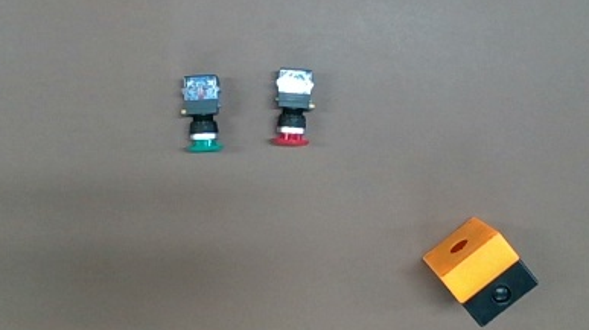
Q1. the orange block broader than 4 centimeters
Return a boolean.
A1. True

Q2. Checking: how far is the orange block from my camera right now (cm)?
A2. Around 56.4 centimeters.

